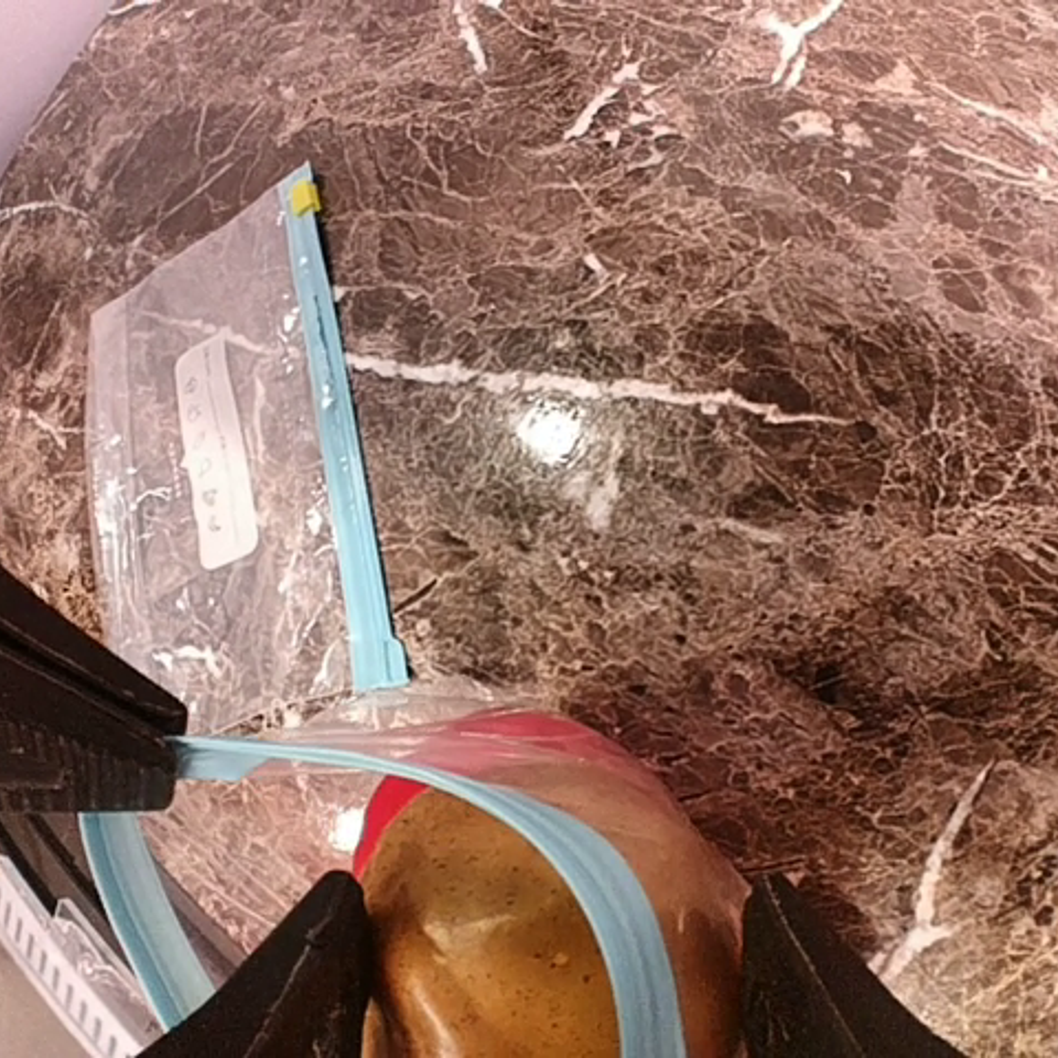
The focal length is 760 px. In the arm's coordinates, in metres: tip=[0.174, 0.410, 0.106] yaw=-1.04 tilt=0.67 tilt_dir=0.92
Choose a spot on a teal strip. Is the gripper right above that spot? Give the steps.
Teal strip: pixel (378, 655)
Where the gripper would land: (557, 914)
Gap right in the image ≈ -0.085 m
Gap up in the image ≈ 0.035 m
Image right, in the arm's axes = (cos(yaw), sin(yaw)) = (cos(-1.04), sin(-1.04)) = (0.506, -0.862)
Image up, in the arm's axes = (-sin(yaw), cos(yaw)) = (0.862, 0.506)
Move = gap right · image right + gap up · image up = -0.085 · (0.506, -0.862) + 0.035 · (0.862, 0.506) = (-0.013, 0.091) m
Target = tip + move = (0.174, 0.410) + (-0.013, 0.091) = (0.161, 0.501) m
Length of the move = √((-0.013)² + 0.091²) = 0.092 m
Lined up (within 0.02 m)? 0.092 ≥ 0.02, so no
